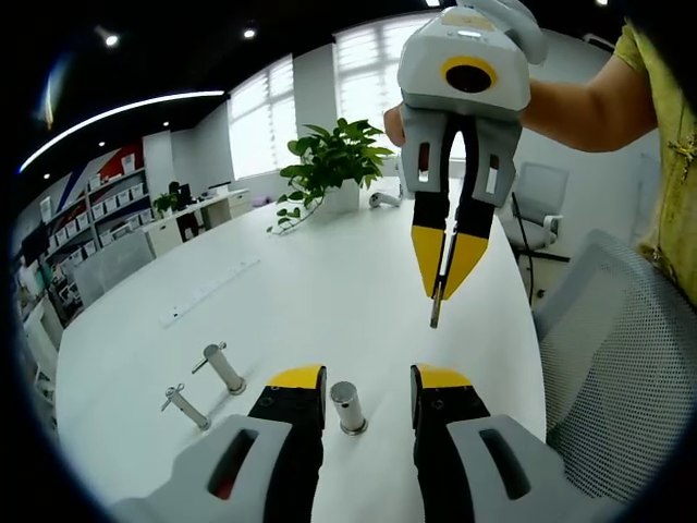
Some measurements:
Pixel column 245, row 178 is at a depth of 326.2 cm.
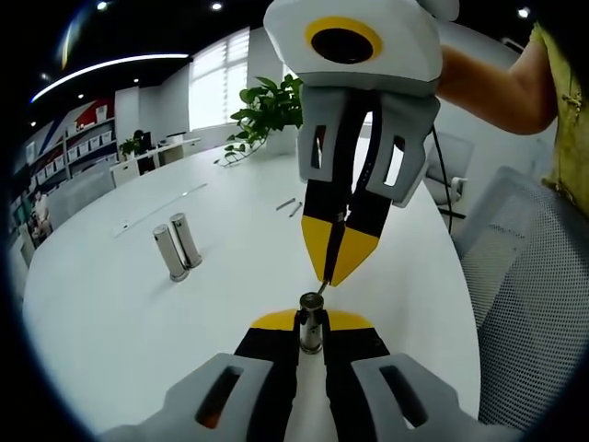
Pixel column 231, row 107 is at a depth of 259.6 cm.
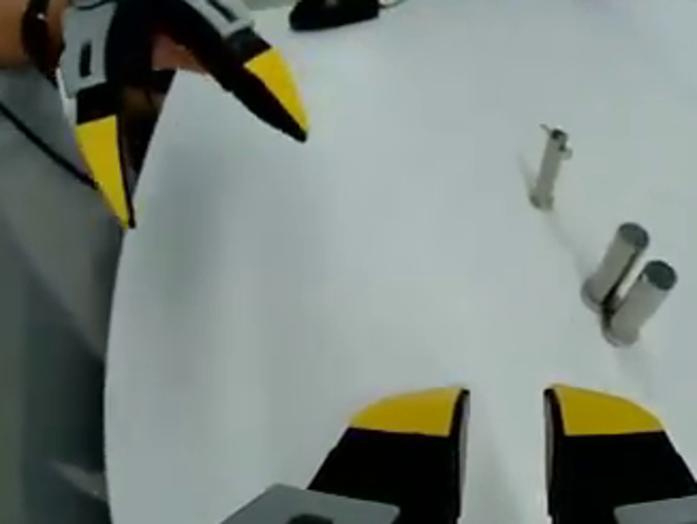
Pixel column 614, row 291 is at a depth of 23.7 cm.
